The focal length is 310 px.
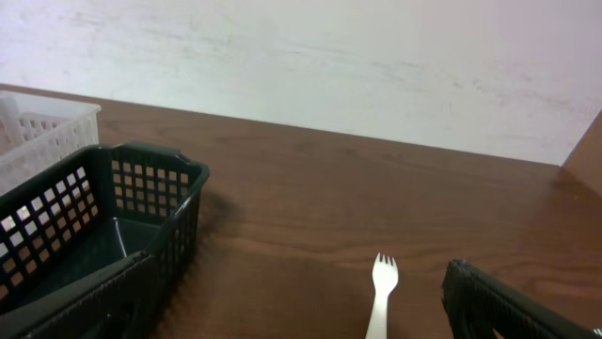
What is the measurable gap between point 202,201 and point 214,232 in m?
0.06

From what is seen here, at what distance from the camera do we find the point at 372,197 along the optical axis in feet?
1.47

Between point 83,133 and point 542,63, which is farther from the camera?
point 542,63

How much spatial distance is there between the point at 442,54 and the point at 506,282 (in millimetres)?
393

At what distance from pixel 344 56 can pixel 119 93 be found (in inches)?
17.39

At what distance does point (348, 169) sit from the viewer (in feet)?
1.68

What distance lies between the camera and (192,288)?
28.1cm

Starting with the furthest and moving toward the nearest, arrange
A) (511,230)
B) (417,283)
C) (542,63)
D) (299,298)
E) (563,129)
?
(563,129) > (542,63) > (511,230) > (417,283) > (299,298)

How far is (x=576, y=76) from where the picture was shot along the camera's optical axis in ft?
1.84

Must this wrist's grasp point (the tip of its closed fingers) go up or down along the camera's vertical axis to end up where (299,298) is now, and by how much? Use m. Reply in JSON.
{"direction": "down", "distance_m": 0.087}

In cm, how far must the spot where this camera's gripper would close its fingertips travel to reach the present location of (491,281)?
5.3

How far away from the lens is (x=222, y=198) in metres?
0.40

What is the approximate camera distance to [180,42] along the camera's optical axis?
1.779 feet

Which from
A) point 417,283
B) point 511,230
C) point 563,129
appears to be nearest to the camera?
point 417,283

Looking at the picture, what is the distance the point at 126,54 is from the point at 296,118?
336 mm

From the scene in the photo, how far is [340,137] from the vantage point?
617 mm

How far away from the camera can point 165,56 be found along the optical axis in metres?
0.56

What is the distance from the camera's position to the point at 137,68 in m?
0.57

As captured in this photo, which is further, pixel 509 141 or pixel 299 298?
pixel 509 141

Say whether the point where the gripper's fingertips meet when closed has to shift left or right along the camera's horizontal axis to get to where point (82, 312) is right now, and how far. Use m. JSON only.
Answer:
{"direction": "left", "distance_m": 0.047}

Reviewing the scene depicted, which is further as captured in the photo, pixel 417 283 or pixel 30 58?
pixel 30 58

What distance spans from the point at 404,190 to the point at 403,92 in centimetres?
21.2

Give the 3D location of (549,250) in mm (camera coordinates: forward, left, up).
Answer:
(396, -330, -109)

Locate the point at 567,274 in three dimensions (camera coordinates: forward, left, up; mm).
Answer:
(363, -323, -127)

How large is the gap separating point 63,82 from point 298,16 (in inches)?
18.64

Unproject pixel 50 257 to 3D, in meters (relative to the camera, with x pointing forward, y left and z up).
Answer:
(0.276, 0.227, -0.082)

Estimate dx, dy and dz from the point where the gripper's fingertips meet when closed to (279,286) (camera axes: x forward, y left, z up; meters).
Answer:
(0.201, 0.018, -0.080)
